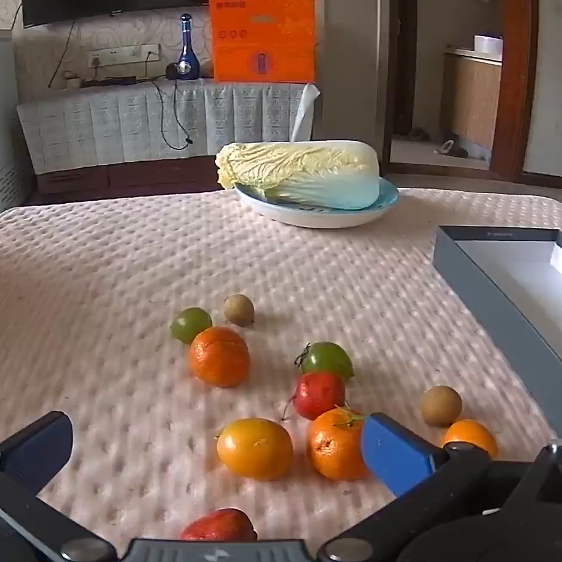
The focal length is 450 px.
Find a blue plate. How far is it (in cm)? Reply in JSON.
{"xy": [321, 215], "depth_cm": 45.4}
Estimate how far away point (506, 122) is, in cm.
218.7
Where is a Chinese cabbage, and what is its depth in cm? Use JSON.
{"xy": [297, 174], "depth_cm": 49.1}
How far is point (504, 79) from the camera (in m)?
2.084
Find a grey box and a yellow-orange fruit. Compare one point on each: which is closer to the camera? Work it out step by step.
Grey box: at (495, 232), depth ≈ 39.7 cm
Yellow-orange fruit: at (253, 448), depth ≈ 21.3 cm
Depths: 21.3 < 39.7
Closer: yellow-orange fruit
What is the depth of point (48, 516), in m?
0.070
